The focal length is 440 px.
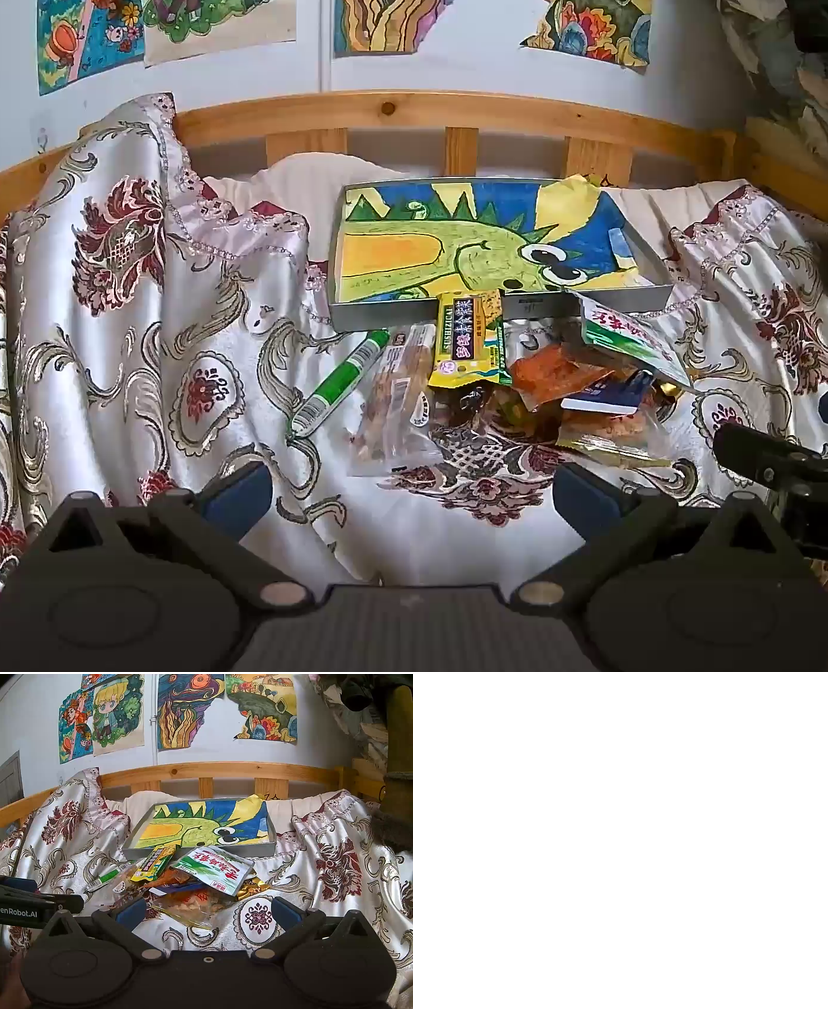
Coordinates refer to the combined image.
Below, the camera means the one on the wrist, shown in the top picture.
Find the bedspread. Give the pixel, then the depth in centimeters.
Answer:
(111,332), 26.9 centimeters

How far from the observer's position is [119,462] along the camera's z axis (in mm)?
198

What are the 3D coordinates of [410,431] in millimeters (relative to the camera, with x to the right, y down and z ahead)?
(-2, 59, 270)

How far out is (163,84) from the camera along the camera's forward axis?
0.546 m

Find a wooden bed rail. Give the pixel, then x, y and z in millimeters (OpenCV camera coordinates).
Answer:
(410, 110), at (-5, -320, 568)

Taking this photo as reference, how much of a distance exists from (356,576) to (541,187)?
0.553 metres

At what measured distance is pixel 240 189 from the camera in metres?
0.517

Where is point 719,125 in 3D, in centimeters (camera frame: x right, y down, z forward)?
(59.6, -42.4, 63.8)

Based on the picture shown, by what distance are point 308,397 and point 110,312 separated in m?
0.175

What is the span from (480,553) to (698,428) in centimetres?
18.6

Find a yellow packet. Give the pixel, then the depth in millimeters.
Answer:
[466,341], 332 millimeters

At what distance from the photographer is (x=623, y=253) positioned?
1.605 ft

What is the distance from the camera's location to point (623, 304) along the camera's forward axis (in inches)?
16.31

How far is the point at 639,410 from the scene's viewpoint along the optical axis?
0.869 feet

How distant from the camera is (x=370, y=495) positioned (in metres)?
0.242

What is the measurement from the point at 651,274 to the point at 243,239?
1.482ft

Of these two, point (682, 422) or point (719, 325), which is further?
point (719, 325)

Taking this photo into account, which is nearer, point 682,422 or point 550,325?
point 682,422

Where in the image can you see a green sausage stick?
(339, 384)

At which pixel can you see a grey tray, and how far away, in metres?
(364, 316), 0.400 metres

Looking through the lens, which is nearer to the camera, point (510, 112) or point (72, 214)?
point (72, 214)

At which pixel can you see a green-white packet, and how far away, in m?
(626, 336), 0.288 m

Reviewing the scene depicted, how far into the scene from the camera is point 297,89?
1.940ft
